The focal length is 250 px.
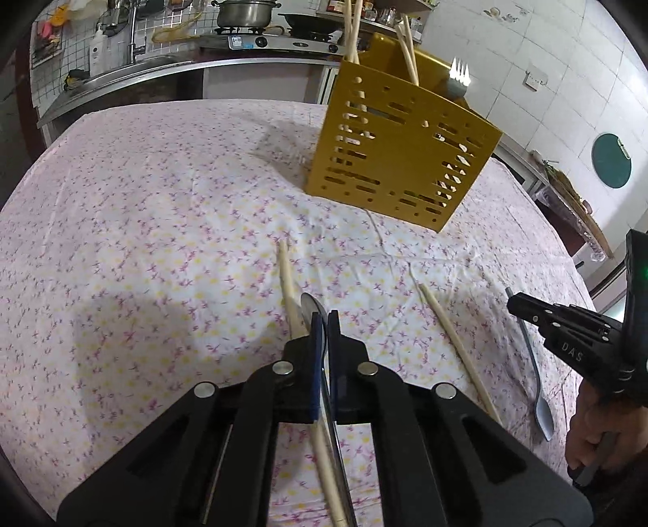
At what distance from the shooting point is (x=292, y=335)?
147 mm

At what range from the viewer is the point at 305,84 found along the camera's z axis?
1021 millimetres

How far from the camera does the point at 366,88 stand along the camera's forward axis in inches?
6.02

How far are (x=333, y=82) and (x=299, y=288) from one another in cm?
126.3

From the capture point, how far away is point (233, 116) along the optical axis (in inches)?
11.93

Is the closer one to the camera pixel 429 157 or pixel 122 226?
pixel 122 226

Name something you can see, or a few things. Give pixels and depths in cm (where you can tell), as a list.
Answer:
- stove (280,40)
- pot (245,12)
- yellow box (399,155): 19.4 cm
- metal spoon (314,309)
- cloth (142,210): 17.0 cm
- fork (459,75): 18.0 cm

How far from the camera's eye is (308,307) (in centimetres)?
15.8

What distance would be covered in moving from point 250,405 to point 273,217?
0.16 m

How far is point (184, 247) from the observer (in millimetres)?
161

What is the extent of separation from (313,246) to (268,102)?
12.62 inches

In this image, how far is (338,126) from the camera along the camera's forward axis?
0.18 meters

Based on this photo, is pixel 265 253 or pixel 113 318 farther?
pixel 265 253

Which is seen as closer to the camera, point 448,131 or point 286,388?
point 286,388

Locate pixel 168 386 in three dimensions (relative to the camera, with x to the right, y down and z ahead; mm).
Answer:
(-87, 72, 107)

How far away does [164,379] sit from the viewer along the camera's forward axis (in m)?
0.11

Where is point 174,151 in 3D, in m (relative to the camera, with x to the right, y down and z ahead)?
(-0.167, -0.120, 0.225)

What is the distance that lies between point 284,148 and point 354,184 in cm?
10.7
